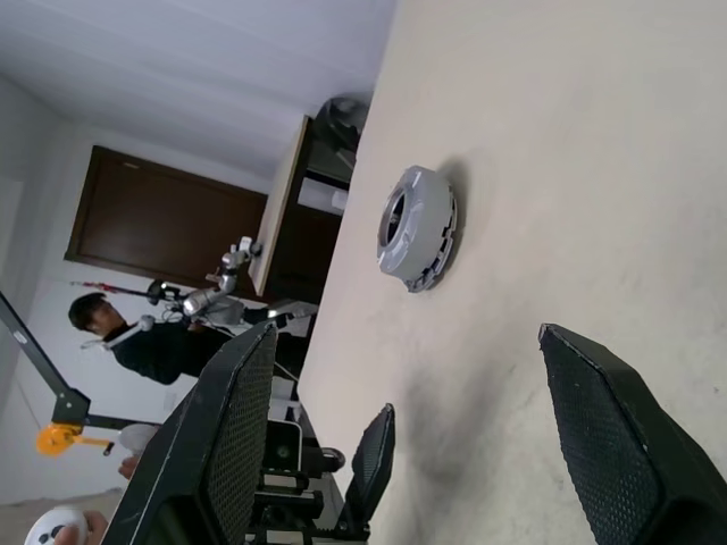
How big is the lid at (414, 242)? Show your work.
Physical size ≈ 9.5 cm
Edge pixels: (406, 285), (429, 170)
Apparent size = √((429 - 406)² + (285 - 170)²) = 117 px
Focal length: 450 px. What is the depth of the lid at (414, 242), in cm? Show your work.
Distance from the camera = focal length × physical size / apparent size = 450 × 9.5 / 117 = 36.5 cm
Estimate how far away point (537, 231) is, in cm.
24.9
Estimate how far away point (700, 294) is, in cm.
15.6
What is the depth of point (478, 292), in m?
0.289
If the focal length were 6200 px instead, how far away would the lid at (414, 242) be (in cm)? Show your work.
Distance from the camera = focal length × physical size / apparent size = 6200 × 9.5 / 117 = 503.4 cm
